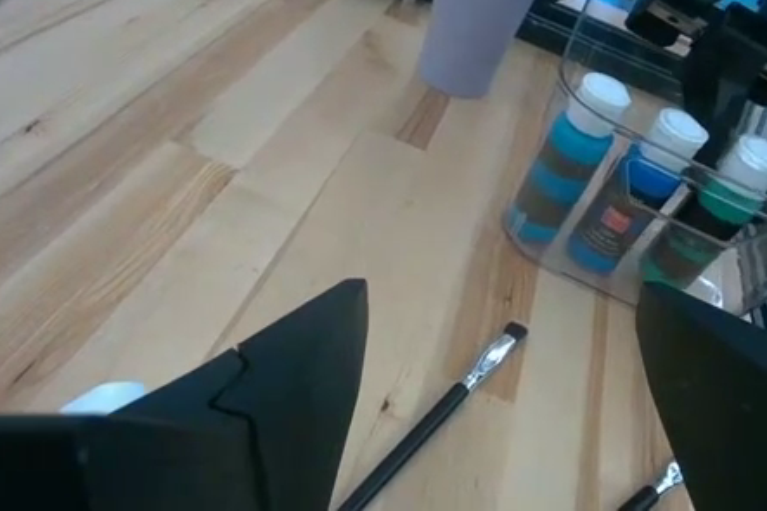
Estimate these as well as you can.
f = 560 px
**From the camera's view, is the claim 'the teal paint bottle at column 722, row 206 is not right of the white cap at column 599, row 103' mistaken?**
Yes

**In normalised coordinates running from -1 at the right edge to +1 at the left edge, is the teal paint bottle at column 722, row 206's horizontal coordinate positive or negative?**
Negative

